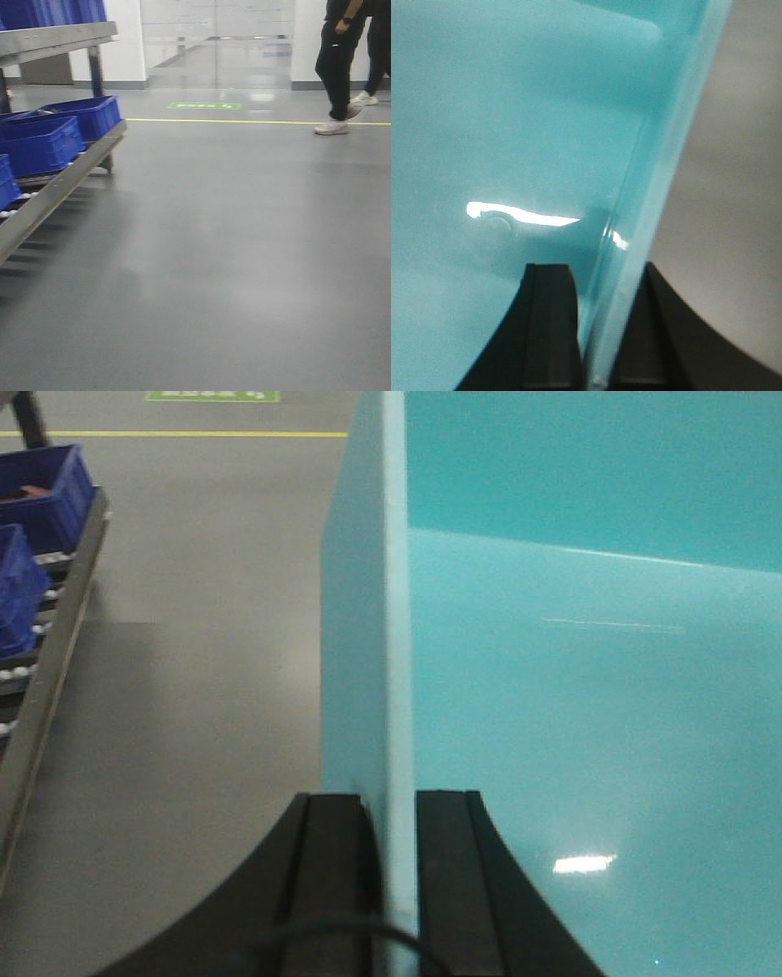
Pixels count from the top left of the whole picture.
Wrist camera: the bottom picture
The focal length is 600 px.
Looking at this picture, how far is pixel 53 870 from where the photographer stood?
4.162 ft

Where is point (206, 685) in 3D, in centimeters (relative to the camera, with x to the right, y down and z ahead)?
(-45.4, 7.6, 161.7)

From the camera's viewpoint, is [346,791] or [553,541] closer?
[346,791]

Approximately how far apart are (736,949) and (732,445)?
185mm

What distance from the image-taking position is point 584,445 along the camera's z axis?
0.759 feet

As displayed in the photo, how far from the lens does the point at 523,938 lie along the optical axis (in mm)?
73

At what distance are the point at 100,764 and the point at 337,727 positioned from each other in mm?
1407

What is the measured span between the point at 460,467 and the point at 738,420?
10.8cm

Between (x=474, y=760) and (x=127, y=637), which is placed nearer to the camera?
(x=474, y=760)

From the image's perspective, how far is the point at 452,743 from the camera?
207 mm

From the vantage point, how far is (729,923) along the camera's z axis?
0.693ft

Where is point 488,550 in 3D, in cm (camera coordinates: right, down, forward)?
(4.5, -4.3, 24.2)

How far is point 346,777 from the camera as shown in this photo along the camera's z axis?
0.483 feet

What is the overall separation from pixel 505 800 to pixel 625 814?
5.5 cm

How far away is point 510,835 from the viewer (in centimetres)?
20.3

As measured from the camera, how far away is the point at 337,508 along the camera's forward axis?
0.22 meters

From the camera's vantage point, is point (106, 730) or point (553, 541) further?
point (106, 730)

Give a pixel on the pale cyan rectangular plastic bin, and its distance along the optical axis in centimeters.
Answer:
(587, 698), 22.8 centimeters
